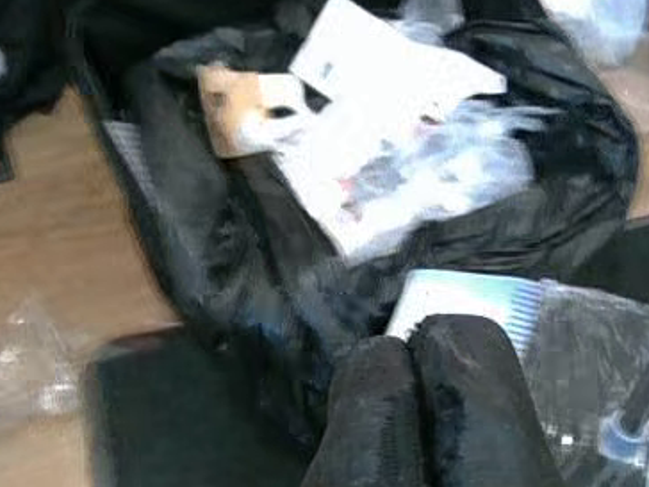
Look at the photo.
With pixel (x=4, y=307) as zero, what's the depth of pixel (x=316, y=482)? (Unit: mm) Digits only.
-768

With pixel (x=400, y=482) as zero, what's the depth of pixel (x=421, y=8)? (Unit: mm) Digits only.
761

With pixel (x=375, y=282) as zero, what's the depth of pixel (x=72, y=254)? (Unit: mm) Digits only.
228

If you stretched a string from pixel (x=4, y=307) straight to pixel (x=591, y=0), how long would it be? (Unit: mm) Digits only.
903

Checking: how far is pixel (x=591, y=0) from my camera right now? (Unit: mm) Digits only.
1054

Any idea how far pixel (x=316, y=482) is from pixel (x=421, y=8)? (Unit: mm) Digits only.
822

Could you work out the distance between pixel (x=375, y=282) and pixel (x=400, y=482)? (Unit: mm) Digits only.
586

